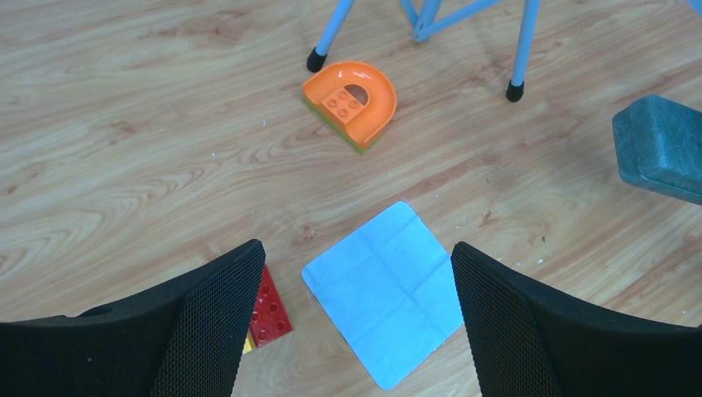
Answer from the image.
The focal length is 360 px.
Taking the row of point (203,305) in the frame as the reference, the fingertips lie above it.
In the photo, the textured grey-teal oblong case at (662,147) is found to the right of the gripper.
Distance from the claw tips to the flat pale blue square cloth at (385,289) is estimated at 21.5cm.
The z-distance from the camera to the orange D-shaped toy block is 38.5cm.
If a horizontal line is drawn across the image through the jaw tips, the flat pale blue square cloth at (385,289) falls below it.
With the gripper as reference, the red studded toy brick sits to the left.
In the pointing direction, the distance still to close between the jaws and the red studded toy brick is 4.4cm.
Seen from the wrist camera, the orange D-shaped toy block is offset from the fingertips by 0.9cm to the left.
